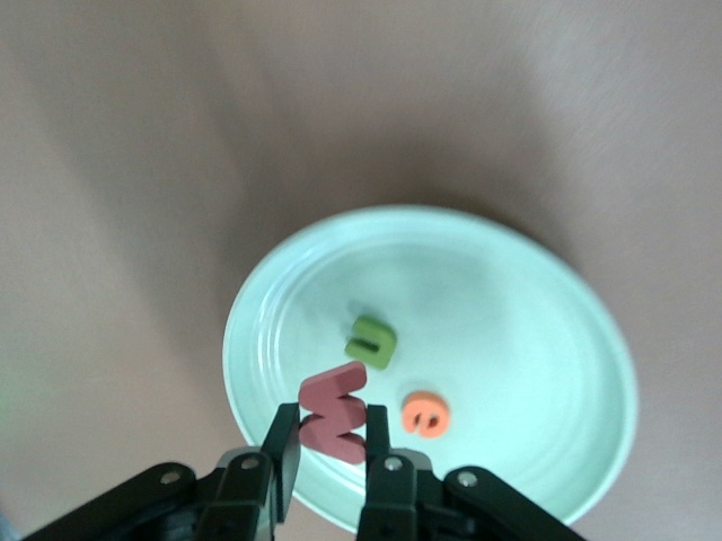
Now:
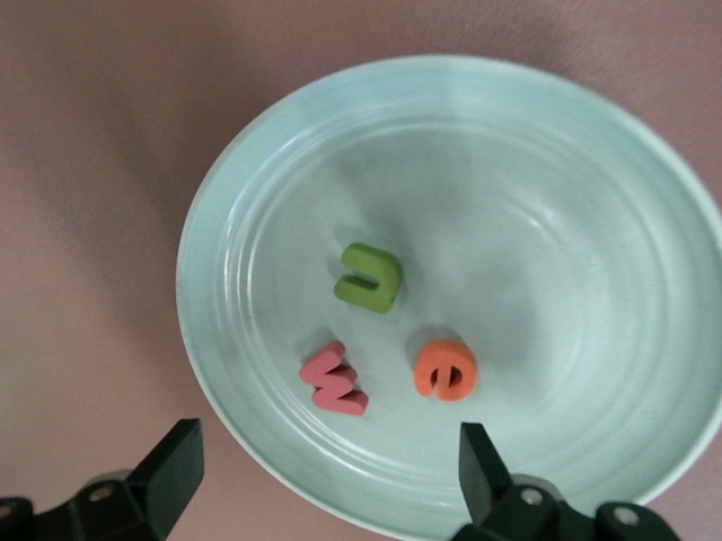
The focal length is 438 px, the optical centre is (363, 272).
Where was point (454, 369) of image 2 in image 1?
[432, 414]
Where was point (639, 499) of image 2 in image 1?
[563, 521]
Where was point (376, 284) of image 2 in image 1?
[377, 348]
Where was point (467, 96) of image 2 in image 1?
[453, 231]
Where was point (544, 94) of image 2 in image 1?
[505, 239]
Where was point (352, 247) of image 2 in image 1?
[361, 319]
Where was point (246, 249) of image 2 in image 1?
[278, 313]
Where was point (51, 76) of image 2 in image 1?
[130, 165]
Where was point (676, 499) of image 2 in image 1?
[596, 521]
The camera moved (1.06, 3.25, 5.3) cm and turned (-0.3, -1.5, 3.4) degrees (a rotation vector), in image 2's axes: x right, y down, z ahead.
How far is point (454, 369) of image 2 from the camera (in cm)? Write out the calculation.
Match in image 1: (432, 414)
Lens distortion: small
With the camera's turn undone = (432, 414) rotated by (0.3, 1.5, -3.4) degrees = (452, 407)
Parallax in y = 407 - 369 = 38 px
Pixels from centre = 407 - 272 = 135 px
Depth = (focal length × move down - pixels from centre × move ahead) / parallax = (438 × 3.25 - 135 × 5.3) / 38 = (1423.5 - 715.5) / 38 = 708 / 38 = 18.6 cm
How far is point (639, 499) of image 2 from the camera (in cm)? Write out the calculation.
Match in image 1: (563, 521)
Lens distortion: small
With the camera's turn undone = (563, 521) rotated by (0.3, 1.5, -3.4) degrees = (591, 508)
Parallax in x = 591 - 639 = -48 px
Pixels from centre = 591 - 363 = 228 px
Depth = (focal length × move right - pixels from centre × move ahead) / parallax = (438 × 1.06 - 228 × 5.3) / (-48) = (464.28 - 1208.4) / (-48) = -744.12 / (-48) = 15.5 cm
